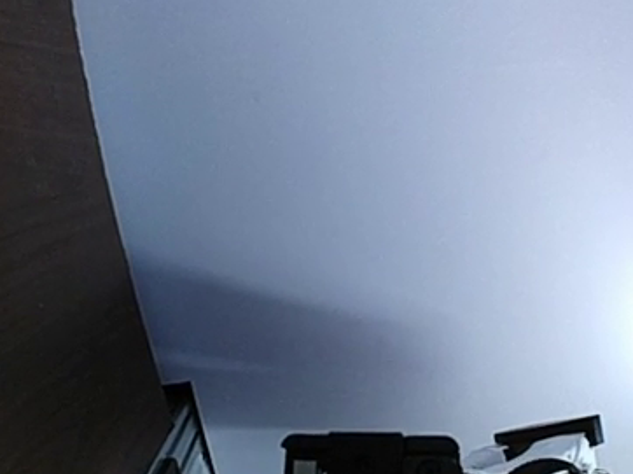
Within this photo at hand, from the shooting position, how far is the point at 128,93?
24.35 inches

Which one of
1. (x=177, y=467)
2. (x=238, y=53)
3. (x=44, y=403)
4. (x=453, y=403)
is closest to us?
(x=44, y=403)

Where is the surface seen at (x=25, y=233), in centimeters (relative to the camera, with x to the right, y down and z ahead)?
(-20.9, -0.6, 38.9)

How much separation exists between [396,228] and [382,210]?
24 millimetres

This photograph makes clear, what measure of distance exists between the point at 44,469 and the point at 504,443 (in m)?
0.388

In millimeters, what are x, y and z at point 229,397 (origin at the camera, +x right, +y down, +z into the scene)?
(-102, 188, 666)

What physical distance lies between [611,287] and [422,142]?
0.283 metres

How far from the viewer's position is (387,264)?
63.9 centimetres

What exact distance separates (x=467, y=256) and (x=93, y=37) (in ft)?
1.594

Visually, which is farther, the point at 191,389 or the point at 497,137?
the point at 191,389

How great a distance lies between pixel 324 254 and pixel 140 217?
20.8 cm

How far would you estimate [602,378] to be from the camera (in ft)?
2.137

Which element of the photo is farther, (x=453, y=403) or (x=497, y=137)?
(x=453, y=403)

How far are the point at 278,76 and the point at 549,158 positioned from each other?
30.9 centimetres

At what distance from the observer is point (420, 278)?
640 mm

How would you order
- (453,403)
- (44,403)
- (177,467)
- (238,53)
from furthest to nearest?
(453,403) → (238,53) → (177,467) → (44,403)

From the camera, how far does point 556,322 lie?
64.3cm

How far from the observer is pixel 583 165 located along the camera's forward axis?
0.618m

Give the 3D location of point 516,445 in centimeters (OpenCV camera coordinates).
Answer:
(17.6, 17.8, 47.0)

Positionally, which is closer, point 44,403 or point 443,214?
point 44,403

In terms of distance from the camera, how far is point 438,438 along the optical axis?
0.183m

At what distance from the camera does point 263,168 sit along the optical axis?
0.628 m

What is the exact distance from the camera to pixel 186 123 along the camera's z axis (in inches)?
24.49
